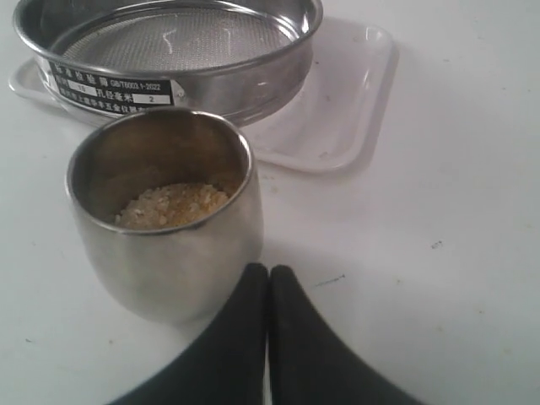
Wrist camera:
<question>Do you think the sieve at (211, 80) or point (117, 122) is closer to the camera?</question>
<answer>point (117, 122)</answer>
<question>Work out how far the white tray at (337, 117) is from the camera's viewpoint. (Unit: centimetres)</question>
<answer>30.6 centimetres</answer>
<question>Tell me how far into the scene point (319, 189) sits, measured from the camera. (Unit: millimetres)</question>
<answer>258 millimetres</answer>
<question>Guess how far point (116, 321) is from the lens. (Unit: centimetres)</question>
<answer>20.0 centimetres</answer>
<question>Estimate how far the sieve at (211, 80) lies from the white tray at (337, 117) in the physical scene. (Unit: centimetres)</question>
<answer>10.8 centimetres</answer>
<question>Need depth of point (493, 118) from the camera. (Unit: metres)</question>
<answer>0.305 metres</answer>
